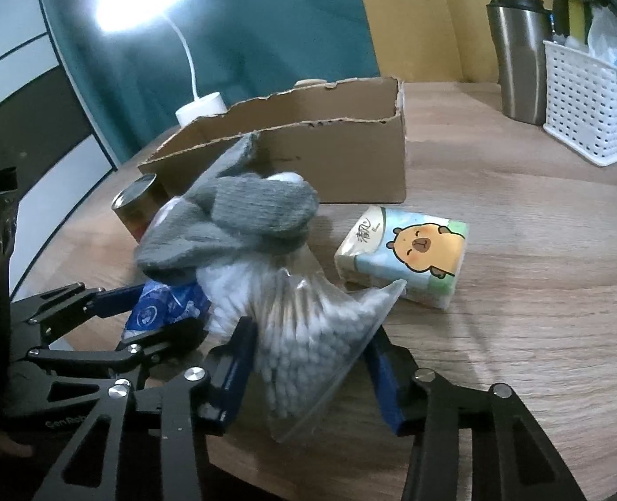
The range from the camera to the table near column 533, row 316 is 10.2 centimetres.
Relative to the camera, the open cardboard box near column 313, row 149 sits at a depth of 17.1 centimetres.
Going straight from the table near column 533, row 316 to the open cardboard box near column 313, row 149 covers 16.7 centimetres.
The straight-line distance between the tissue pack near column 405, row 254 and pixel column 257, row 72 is 55.7 centimetres.
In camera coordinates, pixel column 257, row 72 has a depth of 49.2 centimetres.
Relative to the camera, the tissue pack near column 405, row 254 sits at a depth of 12.6 centimetres.
